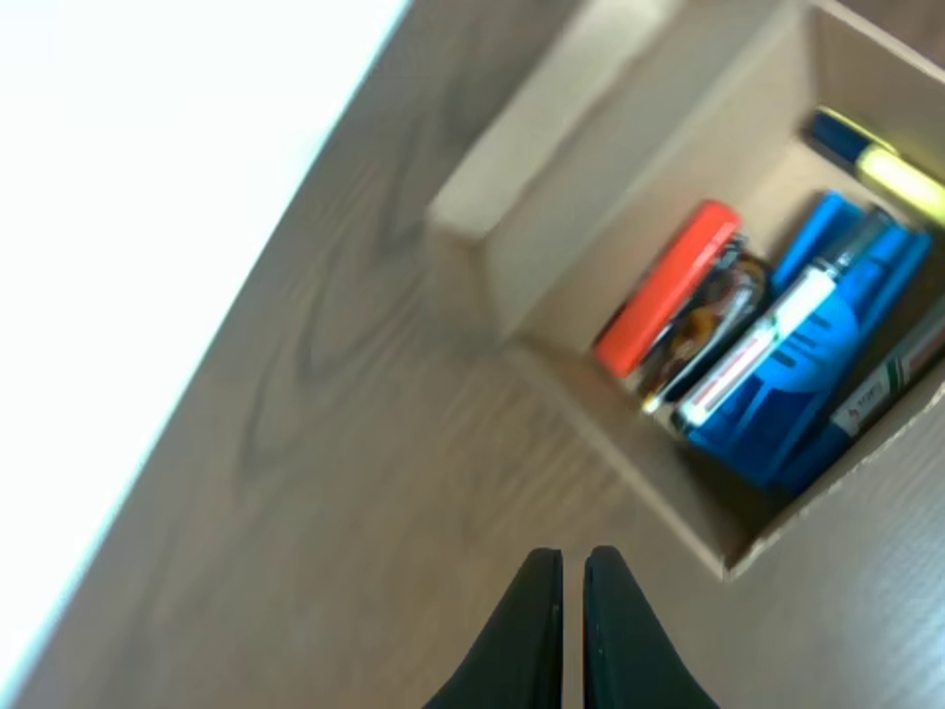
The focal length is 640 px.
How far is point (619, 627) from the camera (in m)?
0.068
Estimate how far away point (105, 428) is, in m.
0.504
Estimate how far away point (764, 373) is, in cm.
31.1
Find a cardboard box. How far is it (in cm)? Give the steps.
Location: (684, 134)
Edge pixels: (567, 413), (912, 52)
Span in the image = √((912 - 567)² + (413 - 52)²) = 499 px
Physical span ≈ 19.3 cm
Depth = focal length × physical span / span in the image = 640 × 19.3 / 499 = 24.8 cm
